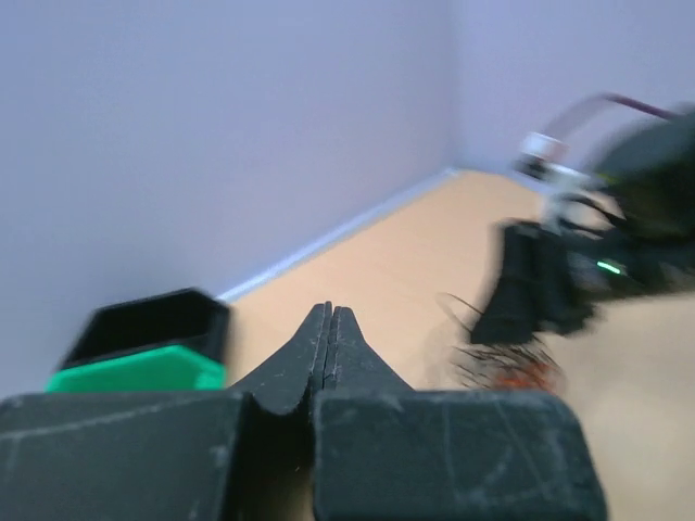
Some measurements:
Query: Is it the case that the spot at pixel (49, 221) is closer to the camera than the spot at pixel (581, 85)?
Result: yes
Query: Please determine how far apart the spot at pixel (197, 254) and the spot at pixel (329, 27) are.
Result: About 413 millimetres, straight-line.
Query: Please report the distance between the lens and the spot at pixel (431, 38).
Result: About 814 millimetres from the camera.
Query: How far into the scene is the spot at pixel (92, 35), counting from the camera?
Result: It's 478 millimetres away.
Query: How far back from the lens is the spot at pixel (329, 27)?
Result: About 667 millimetres from the camera.
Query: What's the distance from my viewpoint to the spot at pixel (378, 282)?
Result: Around 652 millimetres.
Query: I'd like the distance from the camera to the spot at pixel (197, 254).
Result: Around 654 millimetres.
